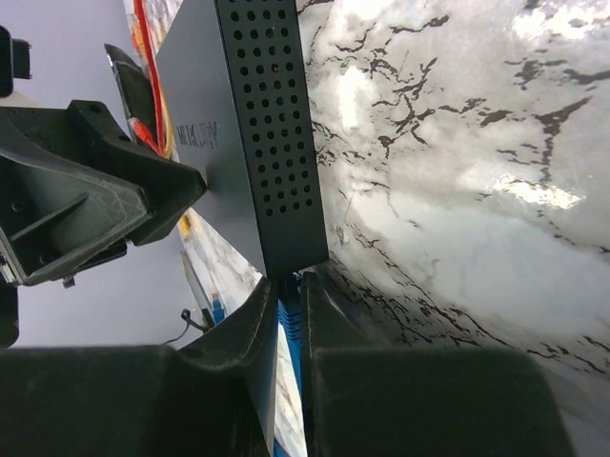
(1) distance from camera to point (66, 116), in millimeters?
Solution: 230 mm
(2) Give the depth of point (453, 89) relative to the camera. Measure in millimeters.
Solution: 71 mm
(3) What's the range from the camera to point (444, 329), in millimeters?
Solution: 92 mm
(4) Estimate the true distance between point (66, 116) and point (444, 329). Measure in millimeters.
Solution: 249 mm
